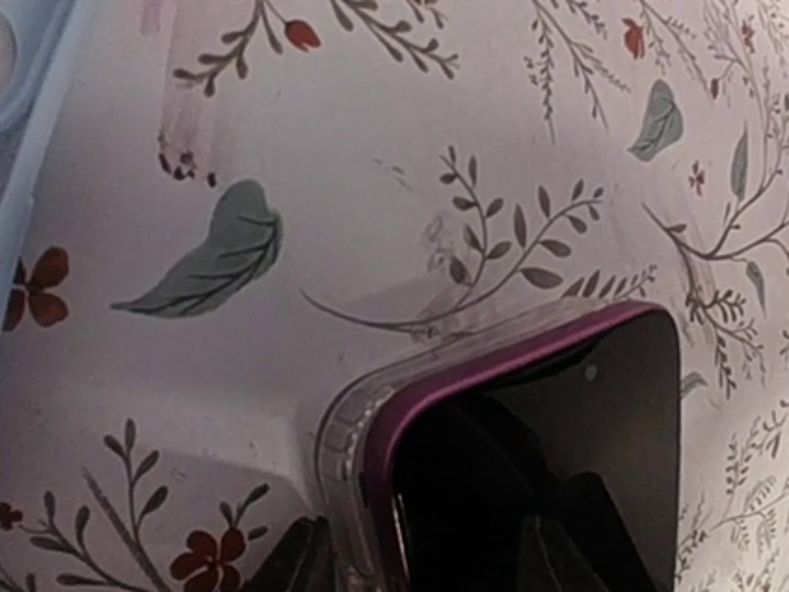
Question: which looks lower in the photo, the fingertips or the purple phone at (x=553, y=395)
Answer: the fingertips

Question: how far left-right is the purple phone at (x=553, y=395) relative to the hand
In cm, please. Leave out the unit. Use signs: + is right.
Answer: 2.2

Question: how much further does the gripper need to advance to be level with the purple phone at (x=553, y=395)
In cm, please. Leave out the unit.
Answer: 1.9

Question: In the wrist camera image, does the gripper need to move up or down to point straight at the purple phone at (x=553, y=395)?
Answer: up

